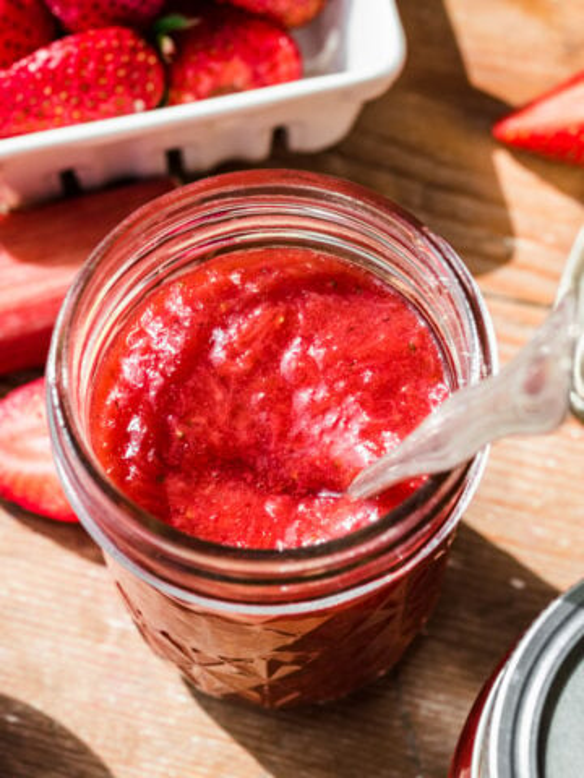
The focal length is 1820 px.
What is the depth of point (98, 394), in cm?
30.9
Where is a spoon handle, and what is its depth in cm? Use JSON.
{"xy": [489, 409], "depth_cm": 25.5}
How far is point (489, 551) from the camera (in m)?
0.350
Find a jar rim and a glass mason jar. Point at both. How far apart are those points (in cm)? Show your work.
Jar rim: at (203, 195), depth ≈ 30.4 cm
Glass mason jar: at (252, 589), depth ≈ 27.7 cm
Difference across the image ≈ 6.4 cm
Depth difference = 30.4 - 27.7 = 2.7 cm
Straight-line distance = √(difference across the image² + depth difference²) = √(6.4² + 2.7²) = 6.9 cm
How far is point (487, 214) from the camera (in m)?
0.376
